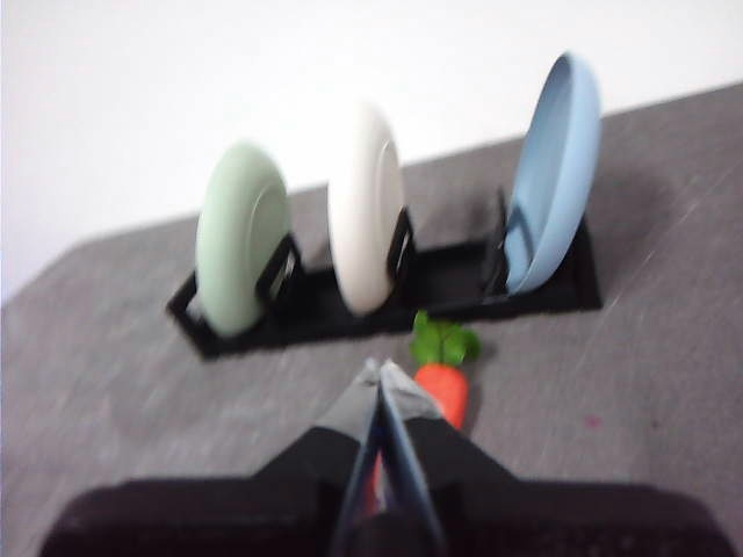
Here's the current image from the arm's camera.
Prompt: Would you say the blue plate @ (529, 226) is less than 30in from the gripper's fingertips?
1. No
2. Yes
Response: 2.

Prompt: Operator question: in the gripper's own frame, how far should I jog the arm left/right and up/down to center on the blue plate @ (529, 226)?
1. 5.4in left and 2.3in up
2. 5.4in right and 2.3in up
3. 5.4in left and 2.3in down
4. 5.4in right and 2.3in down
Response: 4.

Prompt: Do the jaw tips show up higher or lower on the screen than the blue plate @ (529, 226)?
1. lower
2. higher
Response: 1.

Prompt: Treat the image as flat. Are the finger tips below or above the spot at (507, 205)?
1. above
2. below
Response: 2.

